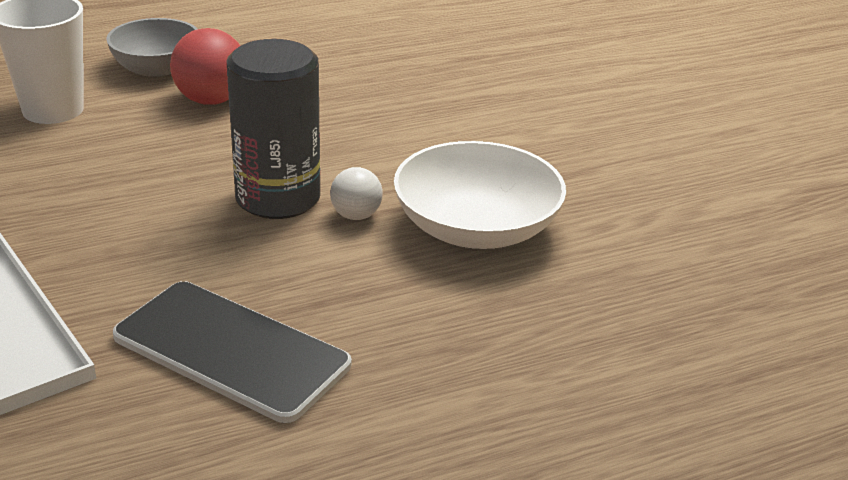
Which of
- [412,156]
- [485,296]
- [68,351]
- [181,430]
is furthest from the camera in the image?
[412,156]

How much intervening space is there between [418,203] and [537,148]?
0.152 m

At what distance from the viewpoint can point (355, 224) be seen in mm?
849

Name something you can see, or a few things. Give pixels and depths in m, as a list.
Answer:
- ball (356,193): 0.828 m
- phone (234,350): 0.709 m

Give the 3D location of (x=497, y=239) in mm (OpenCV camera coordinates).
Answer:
(52, 0, 791)

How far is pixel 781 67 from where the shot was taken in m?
1.114

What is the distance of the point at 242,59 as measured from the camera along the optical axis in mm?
799

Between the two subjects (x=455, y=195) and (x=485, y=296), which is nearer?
(x=485, y=296)

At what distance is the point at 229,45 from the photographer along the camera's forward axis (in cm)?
96.8

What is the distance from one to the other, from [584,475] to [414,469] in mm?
98

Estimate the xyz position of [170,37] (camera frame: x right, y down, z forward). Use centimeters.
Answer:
(-24.4, -19.5, 107.6)

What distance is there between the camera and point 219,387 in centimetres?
68.3

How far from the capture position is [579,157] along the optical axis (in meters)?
0.948

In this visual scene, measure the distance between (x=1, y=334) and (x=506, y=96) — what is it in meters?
0.509

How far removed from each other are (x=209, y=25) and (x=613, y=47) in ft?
1.352

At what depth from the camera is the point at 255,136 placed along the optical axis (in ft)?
2.652

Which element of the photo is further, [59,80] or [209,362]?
[59,80]

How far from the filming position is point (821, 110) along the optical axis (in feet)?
3.409
